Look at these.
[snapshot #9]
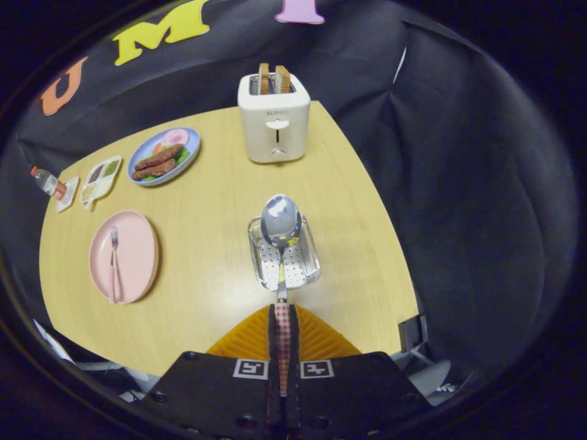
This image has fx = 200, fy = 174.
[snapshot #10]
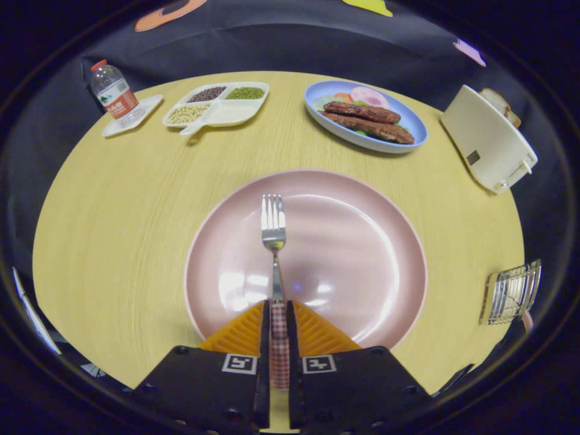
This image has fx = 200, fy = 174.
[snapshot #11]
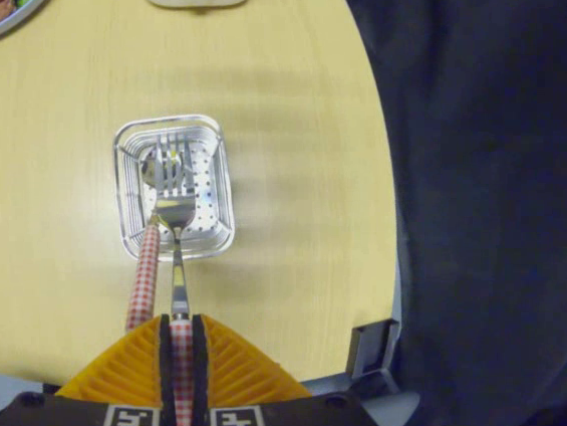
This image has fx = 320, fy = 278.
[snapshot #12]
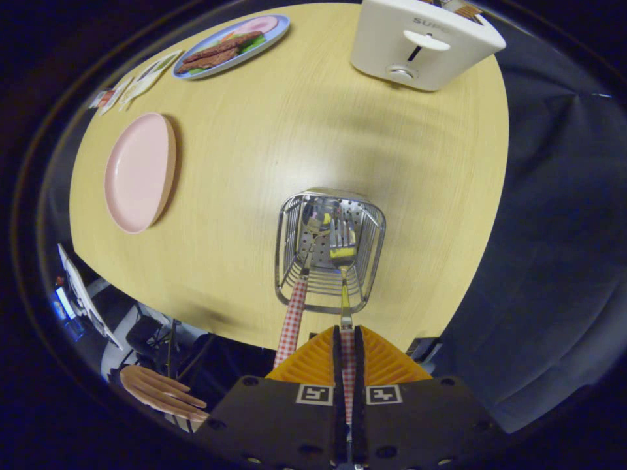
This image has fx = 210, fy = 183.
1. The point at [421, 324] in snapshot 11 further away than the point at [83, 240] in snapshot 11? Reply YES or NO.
YES.
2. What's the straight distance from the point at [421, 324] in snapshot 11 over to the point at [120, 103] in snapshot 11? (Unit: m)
0.83 meters.
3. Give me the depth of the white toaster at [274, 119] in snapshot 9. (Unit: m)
0.28 meters.
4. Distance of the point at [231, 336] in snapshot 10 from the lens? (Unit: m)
0.08 meters.
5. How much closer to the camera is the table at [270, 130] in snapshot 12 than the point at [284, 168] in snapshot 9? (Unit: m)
0.19 meters.
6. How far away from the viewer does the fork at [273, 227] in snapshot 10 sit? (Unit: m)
0.17 meters.
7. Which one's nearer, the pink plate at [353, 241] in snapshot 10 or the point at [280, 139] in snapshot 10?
The pink plate at [353, 241] in snapshot 10.
